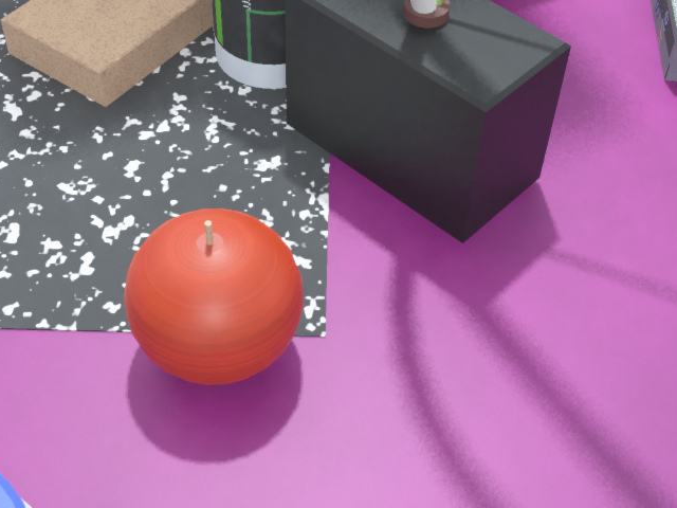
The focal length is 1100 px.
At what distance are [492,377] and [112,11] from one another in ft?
0.858

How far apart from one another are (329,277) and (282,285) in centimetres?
6.9

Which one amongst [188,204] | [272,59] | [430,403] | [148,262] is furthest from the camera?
[272,59]

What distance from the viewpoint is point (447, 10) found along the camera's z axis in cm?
44.4

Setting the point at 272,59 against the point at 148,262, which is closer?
the point at 148,262

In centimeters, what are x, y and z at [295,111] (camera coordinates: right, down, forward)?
(-2.0, -6.6, 50.6)

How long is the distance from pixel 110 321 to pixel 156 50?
157 millimetres

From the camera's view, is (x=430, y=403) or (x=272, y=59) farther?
(x=272, y=59)

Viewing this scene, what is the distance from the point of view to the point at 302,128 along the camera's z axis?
51.0 centimetres

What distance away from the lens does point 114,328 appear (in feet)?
1.442

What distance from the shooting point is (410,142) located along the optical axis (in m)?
0.458

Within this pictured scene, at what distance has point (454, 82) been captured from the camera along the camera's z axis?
422mm

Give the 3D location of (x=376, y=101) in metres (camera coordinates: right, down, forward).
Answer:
(0.016, -0.064, 0.459)

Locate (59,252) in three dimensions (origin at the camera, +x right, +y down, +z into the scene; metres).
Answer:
(-0.118, -0.001, 0.464)

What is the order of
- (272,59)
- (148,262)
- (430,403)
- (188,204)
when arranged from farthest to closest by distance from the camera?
(272,59)
(188,204)
(430,403)
(148,262)

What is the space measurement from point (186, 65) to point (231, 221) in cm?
17.3

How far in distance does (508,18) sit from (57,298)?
0.712ft

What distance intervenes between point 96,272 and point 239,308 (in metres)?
0.101

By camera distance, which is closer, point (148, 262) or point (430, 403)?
point (148, 262)

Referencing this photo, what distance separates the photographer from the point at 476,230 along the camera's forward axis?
18.71 inches

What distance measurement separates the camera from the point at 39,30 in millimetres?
525

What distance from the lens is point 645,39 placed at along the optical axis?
572 millimetres

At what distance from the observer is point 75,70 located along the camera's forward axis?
0.518m
